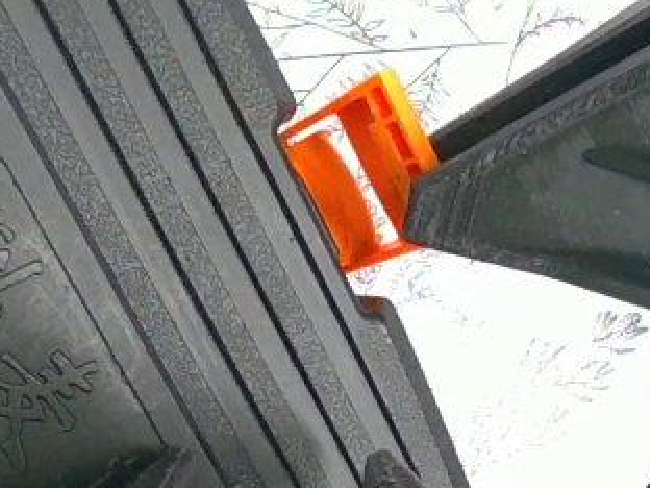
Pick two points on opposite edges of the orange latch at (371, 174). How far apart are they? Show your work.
Real size ≈ 3.3 cm
Opposite edges: (336, 101), (408, 251)
Size in the image = √((408 − 336)² + (251 − 101)²) = 166 px
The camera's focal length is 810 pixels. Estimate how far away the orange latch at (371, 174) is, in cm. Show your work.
Depth = focal length × real size / size in the image = 810 × 3.3 / 166 = 16.1 cm
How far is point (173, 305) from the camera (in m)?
0.14
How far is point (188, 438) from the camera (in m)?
0.15
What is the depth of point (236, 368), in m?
0.15
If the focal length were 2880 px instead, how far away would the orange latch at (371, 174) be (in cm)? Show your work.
Depth = focal length × real size / size in the image = 2880 × 3.3 / 166 = 57.3 cm
